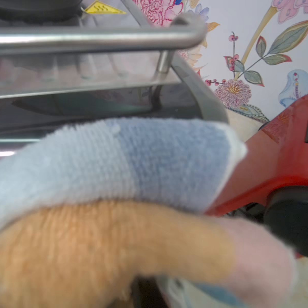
Need depth of the surface at x=269, y=112 from the camera.
approx. 57.1 centimetres

For the surface at x=280, y=88 and the surface at x=1, y=138, which is farther from the camera?
the surface at x=280, y=88

What's the spatial distance between the surface at x=269, y=112 and the surface at x=295, y=32?
approx. 18.6 centimetres

